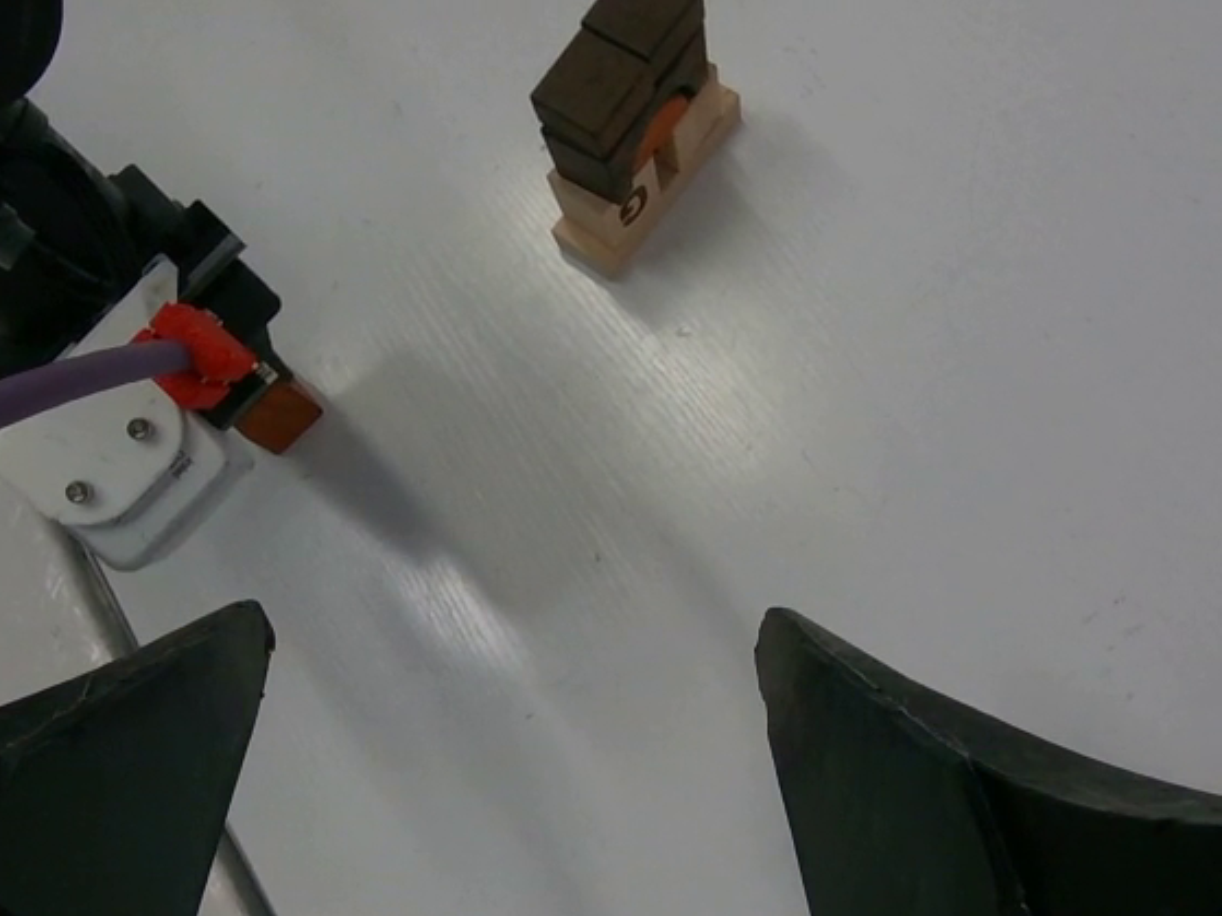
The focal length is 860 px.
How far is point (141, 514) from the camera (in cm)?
20.0
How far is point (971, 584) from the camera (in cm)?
30.9
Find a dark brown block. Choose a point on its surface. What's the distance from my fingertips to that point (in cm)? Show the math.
Where the fingertips would meet: pixel (509, 624), depth ≈ 14.9 cm
Dark brown block: pixel (593, 95), depth ≈ 28.1 cm
Forward = object depth - fingertip depth = 28.1 - 14.9 = 13.2 cm
Right of the fingertips ≈ 2.3 cm
Down from the fingertips ≈ -15.7 cm
Straight-line distance = √(forward² + right² + down²) = √(13.2² + 2.3² + (-15.7)²) = 20.6 cm
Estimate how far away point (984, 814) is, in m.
0.072
